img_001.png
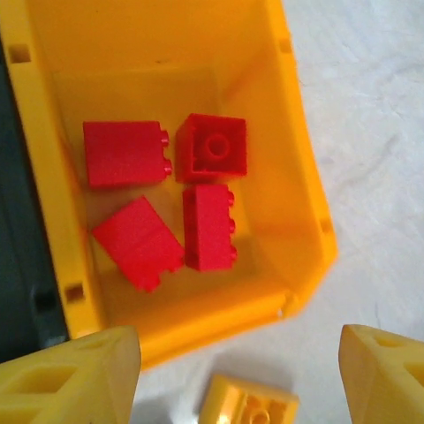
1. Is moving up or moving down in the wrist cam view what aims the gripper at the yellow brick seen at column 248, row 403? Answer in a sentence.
In image space, the end effector points at the yellow brick seen at column 248, row 403 after moving down.
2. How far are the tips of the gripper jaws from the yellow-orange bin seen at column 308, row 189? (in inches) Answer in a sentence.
From the fingertips, the distance to the yellow-orange bin seen at column 308, row 189 comes to 3.8 in.
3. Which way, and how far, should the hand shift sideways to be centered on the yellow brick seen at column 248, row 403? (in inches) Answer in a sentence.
Seen from the wrist camera, the yellow brick seen at column 248, row 403 is offset from the fingertips by 0.3 in right.
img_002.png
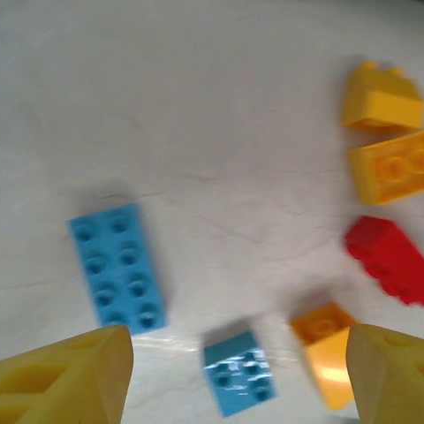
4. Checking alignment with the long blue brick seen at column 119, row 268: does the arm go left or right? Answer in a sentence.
Measured against the claw, the long blue brick seen at column 119, row 268 lies left.
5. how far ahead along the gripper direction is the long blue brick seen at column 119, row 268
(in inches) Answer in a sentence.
Along the tool axis, the long blue brick seen at column 119, row 268 sits beyond the tool tip by 2.8 in.
